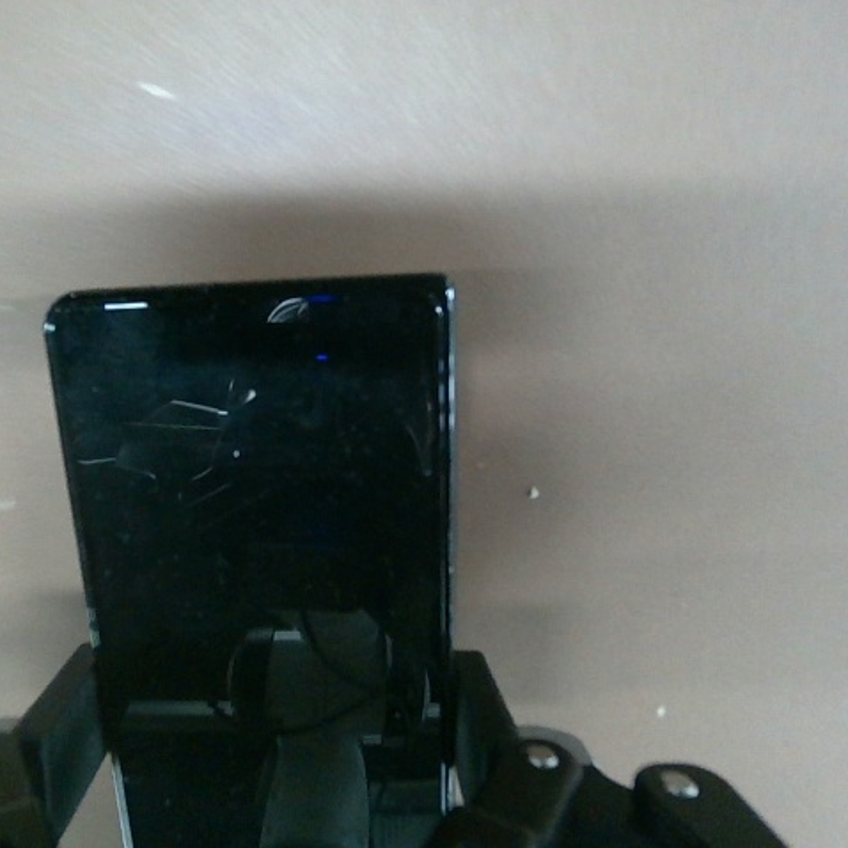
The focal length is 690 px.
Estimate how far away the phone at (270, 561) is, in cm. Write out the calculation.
Actual span: about 6.8 cm
Edges: (82, 561), (449, 561)
Apparent span = 449 - 82 = 367 px
Distance = focal length * actual span / apparent span = 690 * 6.8 / 367 = 12.8 cm
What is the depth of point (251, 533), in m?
0.12
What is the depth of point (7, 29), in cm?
12.2
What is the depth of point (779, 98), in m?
0.12
